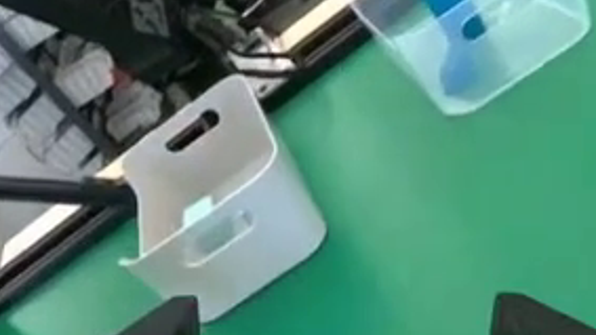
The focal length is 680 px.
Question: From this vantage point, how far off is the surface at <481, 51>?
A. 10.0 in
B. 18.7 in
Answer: B

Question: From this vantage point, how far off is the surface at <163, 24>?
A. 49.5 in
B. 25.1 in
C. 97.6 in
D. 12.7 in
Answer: B

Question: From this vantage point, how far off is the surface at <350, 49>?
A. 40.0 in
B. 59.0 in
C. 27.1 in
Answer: C

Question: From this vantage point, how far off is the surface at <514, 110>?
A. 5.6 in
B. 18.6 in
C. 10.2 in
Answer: B

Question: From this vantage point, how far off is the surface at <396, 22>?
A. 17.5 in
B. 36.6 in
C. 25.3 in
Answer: C

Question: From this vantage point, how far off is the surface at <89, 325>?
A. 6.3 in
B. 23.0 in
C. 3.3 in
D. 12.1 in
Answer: B

